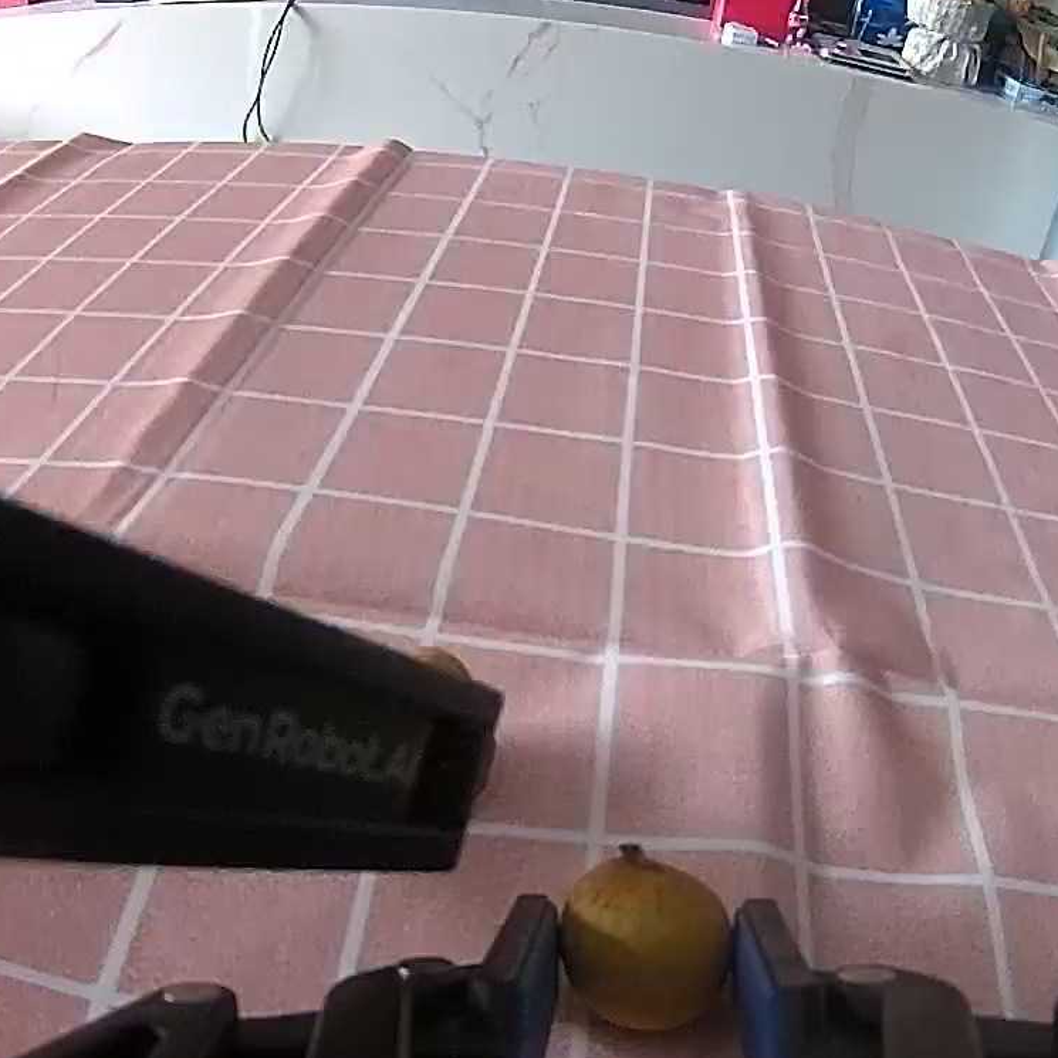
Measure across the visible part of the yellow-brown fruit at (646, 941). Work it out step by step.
Real size ≈ 2.4 cm
Edge pixels: (646, 854), (646, 1033)
Apparent size = 1033 - 854 = 179 px
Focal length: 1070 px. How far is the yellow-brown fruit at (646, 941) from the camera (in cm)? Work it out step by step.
Depth = focal length × real size / apparent size = 1070 × 2.4 / 179 = 14.3 cm
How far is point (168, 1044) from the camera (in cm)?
7.7
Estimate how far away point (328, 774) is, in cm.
8.1
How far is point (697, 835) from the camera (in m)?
0.193
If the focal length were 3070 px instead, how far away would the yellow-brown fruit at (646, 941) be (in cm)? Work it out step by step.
Depth = focal length × real size / apparent size = 3070 × 2.4 / 179 = 41.2 cm
